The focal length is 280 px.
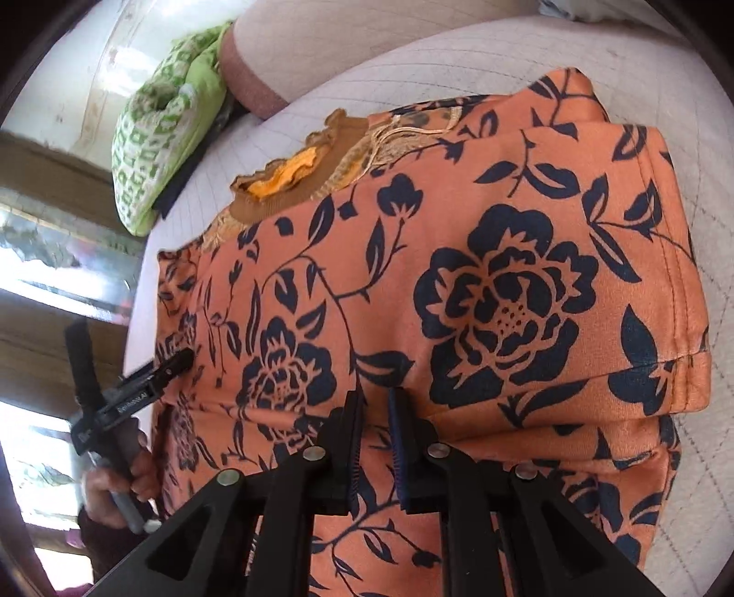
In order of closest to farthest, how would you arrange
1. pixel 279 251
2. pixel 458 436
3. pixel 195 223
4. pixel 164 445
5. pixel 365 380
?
pixel 458 436
pixel 365 380
pixel 279 251
pixel 164 445
pixel 195 223

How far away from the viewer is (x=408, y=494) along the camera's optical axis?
0.215ft

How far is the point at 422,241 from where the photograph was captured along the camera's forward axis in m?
0.120

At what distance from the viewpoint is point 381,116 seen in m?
0.168

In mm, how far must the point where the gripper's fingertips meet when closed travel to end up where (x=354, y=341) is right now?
29

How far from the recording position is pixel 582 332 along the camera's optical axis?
8.1 cm

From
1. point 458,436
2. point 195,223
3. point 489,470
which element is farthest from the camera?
point 195,223

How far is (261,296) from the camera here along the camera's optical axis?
0.172m

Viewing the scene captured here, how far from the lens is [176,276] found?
255 mm

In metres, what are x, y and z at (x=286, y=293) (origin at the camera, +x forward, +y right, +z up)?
(0.160, -0.051, 0.016)

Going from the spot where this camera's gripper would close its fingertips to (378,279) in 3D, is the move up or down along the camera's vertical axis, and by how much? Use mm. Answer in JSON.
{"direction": "up", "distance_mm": 56}

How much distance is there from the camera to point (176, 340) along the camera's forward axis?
232 mm

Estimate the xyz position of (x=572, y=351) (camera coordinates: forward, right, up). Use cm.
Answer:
(8.2, 7.1, -1.1)

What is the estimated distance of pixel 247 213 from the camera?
0.738 ft

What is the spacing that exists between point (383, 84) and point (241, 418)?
30.5 cm

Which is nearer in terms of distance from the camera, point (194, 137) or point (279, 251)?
point (279, 251)

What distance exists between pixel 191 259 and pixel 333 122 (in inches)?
8.25

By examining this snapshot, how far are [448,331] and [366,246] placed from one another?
6.0 cm

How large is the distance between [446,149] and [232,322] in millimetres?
178

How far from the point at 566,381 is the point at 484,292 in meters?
0.047

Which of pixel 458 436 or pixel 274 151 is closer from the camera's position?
pixel 458 436

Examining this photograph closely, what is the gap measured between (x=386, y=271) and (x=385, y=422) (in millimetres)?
68

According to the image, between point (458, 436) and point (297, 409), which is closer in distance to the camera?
point (458, 436)

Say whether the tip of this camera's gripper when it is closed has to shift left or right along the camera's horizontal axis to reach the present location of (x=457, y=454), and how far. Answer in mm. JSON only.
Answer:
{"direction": "right", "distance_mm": 24}

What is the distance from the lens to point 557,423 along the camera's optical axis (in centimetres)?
8.1

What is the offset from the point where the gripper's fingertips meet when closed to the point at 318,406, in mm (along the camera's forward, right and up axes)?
(8, -29, -7)

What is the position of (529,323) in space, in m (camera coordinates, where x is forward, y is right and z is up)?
(0.094, 0.058, -0.001)
